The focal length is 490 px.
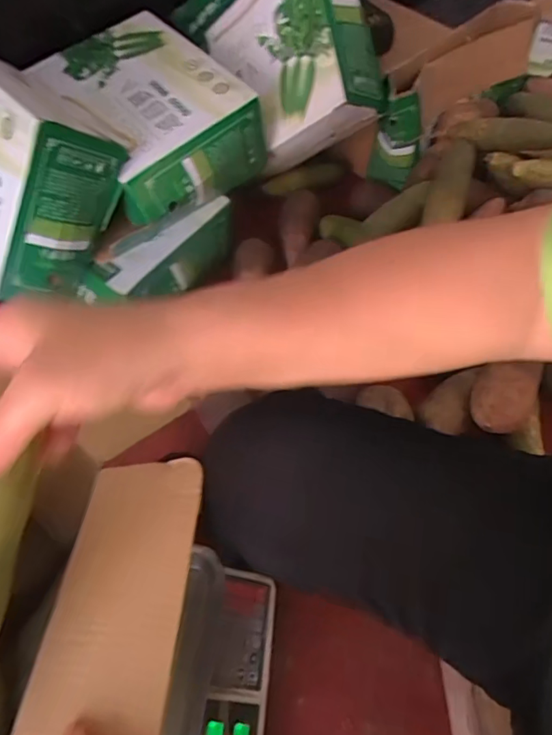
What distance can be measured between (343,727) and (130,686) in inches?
17.50

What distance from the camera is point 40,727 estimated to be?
253mm

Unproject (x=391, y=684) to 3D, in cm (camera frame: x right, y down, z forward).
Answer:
(13.9, 38.0, 58.7)

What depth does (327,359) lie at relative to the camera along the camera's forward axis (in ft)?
0.812

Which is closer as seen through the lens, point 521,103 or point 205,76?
point 205,76

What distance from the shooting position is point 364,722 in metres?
0.578

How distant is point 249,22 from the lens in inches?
33.76

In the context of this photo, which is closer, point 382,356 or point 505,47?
point 382,356

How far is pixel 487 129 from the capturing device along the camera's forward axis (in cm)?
84.3

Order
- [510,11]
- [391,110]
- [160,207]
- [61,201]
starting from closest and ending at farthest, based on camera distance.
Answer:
1. [61,201]
2. [160,207]
3. [391,110]
4. [510,11]

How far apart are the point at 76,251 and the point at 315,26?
52.2cm

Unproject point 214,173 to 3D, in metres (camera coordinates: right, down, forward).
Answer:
(-0.099, -0.314, 0.794)

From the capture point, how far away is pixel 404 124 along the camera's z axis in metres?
0.877

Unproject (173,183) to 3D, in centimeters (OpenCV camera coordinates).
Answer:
(-15.9, -28.5, 76.0)

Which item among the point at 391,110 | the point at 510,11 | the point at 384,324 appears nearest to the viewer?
the point at 384,324

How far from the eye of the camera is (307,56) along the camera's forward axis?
79.4 cm

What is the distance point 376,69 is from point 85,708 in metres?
0.941

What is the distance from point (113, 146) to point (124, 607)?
649mm

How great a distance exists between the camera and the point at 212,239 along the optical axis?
0.883 m

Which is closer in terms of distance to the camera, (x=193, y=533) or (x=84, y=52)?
(x=193, y=533)

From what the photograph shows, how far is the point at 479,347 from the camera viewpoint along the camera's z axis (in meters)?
0.254

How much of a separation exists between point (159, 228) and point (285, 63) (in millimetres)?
352

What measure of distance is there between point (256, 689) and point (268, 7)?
1.011m
